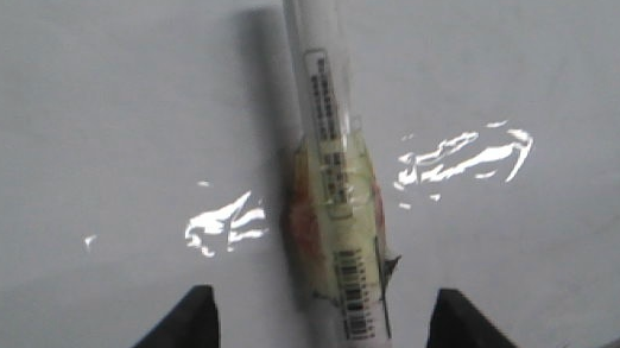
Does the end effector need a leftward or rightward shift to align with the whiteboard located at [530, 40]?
Easy: right.
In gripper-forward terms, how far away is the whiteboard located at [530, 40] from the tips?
4.9 in or so.
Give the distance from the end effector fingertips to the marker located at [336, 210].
1.7 in away.
